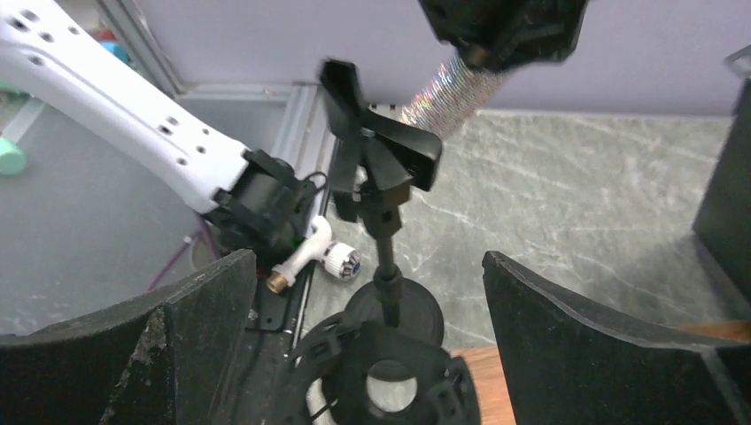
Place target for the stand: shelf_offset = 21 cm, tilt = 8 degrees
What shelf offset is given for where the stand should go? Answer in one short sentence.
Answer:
The shelf offset is 21 cm.
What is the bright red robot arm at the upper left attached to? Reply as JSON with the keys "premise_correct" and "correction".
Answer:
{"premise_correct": false, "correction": "The arm at the upper left is white, not bright red; it joins a black part at its lower end."}
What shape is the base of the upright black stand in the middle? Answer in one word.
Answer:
Round
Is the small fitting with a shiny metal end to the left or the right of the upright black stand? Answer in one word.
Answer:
Left
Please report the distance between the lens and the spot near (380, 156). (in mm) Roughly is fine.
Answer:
158 mm
